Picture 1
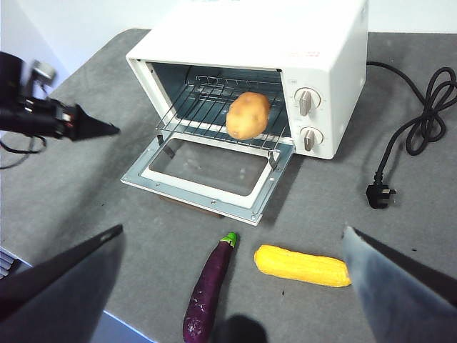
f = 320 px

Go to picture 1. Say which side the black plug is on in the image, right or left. right
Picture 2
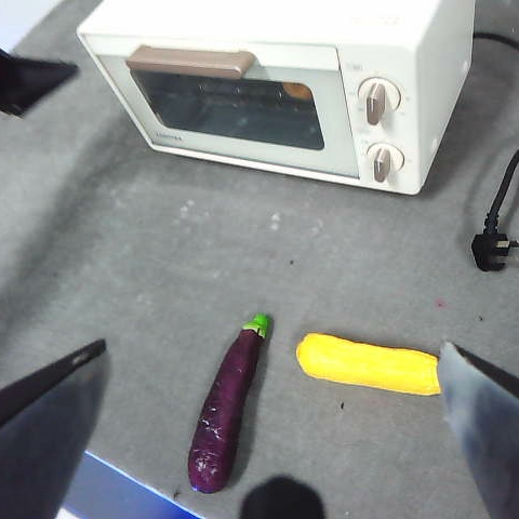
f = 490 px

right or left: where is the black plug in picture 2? right
